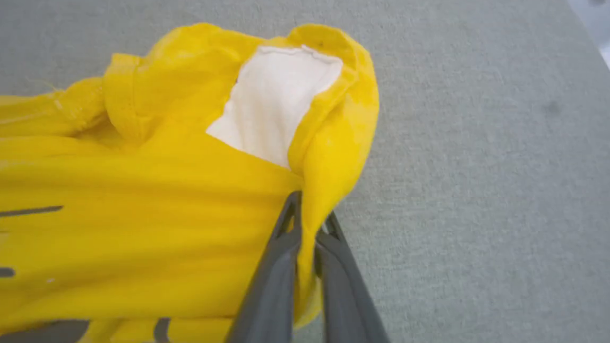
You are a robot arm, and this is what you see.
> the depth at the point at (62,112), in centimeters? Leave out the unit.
13.2
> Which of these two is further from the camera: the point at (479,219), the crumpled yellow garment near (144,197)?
point at (479,219)
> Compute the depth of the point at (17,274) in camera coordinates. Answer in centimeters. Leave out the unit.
10.7
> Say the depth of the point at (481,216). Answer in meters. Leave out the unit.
0.150
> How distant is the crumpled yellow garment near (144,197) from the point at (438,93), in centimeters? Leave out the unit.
19.1
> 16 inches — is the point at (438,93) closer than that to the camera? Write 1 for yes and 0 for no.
1
